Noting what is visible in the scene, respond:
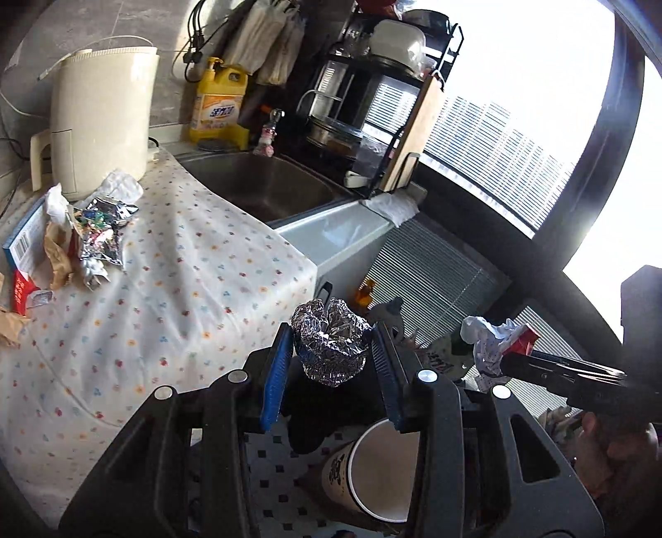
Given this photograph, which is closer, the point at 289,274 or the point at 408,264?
the point at 289,274

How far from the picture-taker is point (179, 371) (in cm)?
19.3

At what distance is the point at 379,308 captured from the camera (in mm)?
895

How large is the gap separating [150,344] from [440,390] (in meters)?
0.235

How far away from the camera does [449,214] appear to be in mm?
720

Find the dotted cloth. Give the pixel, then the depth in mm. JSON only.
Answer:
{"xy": [165, 289], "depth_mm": 233}

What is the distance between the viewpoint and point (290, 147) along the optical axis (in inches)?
25.96

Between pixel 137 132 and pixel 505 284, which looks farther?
pixel 505 284

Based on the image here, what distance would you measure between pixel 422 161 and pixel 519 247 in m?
0.411

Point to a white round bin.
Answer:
(382, 470)

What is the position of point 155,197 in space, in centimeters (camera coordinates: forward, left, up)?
(33.2, 28.3, 11.0)

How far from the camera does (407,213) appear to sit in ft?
2.102

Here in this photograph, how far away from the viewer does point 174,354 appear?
0.626 feet

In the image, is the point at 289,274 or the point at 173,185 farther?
the point at 173,185

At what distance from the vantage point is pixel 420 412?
6.4cm

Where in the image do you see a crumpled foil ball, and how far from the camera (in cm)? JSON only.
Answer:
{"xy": [329, 347], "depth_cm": 11.4}

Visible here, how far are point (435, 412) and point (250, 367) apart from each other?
65 millimetres

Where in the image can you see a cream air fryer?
[97, 116]

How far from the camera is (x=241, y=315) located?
0.255 meters

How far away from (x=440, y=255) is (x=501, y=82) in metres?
0.625

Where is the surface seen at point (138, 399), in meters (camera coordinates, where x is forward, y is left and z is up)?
(0.154, 0.170, -0.119)

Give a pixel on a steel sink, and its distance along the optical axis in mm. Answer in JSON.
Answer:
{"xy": [265, 186], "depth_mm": 681}

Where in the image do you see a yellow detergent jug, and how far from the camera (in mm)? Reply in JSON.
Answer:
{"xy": [219, 110], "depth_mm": 543}
